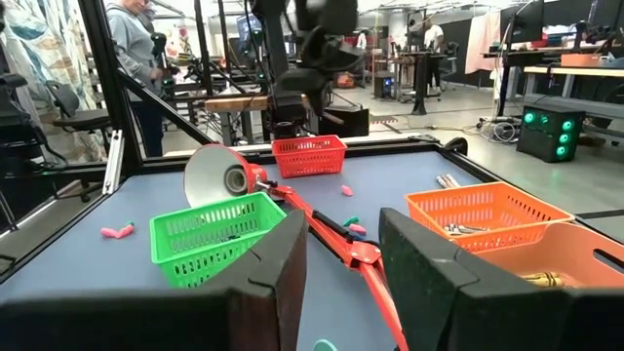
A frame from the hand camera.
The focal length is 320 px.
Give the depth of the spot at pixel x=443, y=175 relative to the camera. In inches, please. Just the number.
24.8

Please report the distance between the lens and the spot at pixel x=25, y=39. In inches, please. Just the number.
103.1

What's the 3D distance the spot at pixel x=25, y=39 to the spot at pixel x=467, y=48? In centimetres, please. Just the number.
506.1

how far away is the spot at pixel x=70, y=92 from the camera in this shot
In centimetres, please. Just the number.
292.9

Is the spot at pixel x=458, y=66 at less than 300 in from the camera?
Yes

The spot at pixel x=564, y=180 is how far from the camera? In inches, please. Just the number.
108.3

